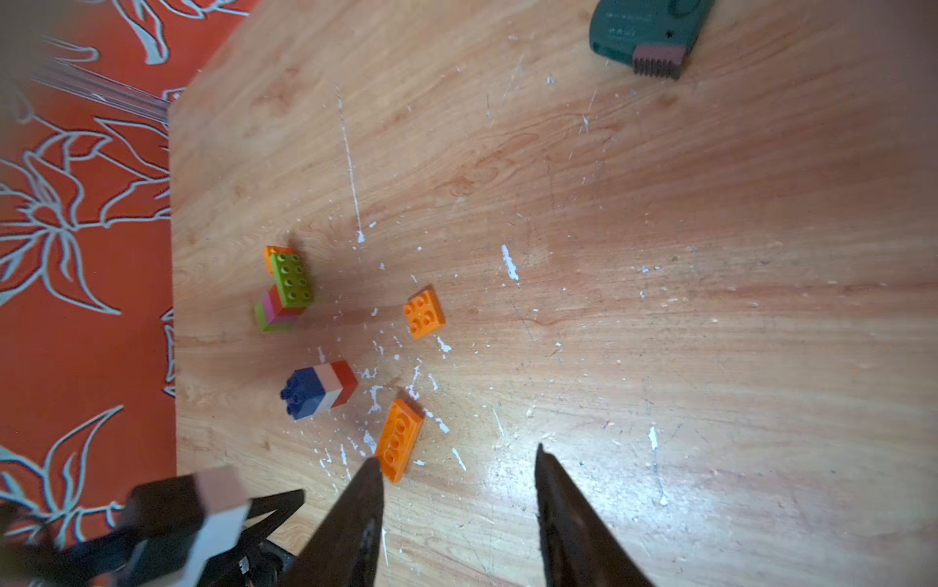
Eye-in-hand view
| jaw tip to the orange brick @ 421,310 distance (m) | 0.199 |
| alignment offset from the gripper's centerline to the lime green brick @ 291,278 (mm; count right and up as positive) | [-201, -77] |
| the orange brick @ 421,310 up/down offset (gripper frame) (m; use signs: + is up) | -0.059 |
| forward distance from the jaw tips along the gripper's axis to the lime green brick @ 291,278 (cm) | 28.6 |
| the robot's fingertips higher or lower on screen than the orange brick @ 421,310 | lower |
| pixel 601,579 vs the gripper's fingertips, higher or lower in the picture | lower |
